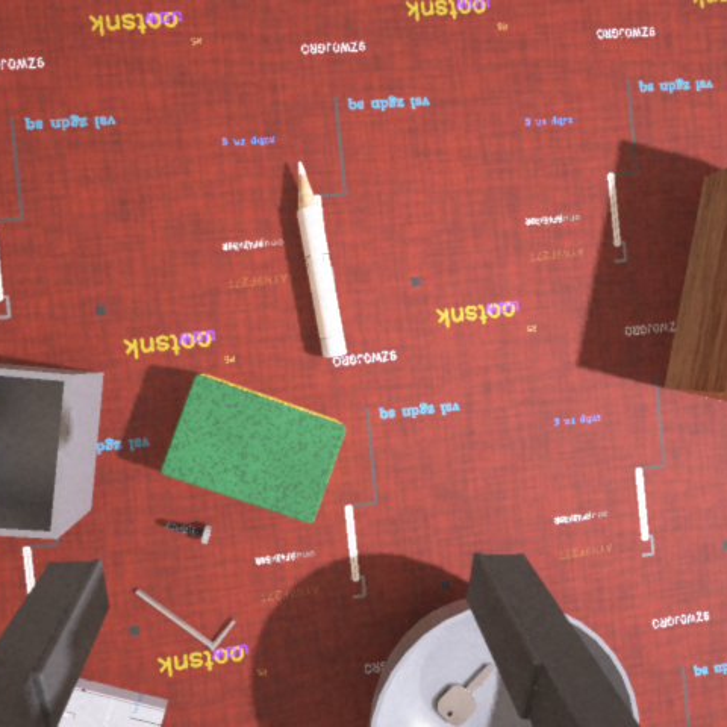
From fingertips to the bolt, what's the distance? Answer in cm. Roughly is fine. -> 19
Report fingertip-to-sponge @ (253, 447) range. Answer in cm. Roughly is fine. -> 16
Side of the bowl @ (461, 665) with respect to the end effector: left or right? -> right
Before approaching the key @ (461, 697), how far must I move horizontally and vertically to be lined up? Answer in cm. Roughly is fine. -> right 12; down 23
displacement to the hex key @ (185, 626), fingertip origin, gripper axes
Answer in cm. Roughly is fine. -> left 7; down 17; forward 13
From what the wrist cam shows, up or down to be dead-on the bowl? -> down
In the approach direction, what's the distance between the fingertips and the bin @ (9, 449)? Answer in cm. Roughly is fine. -> 17
Which side would I find the marker on relative to my fingers, left or right? -> right
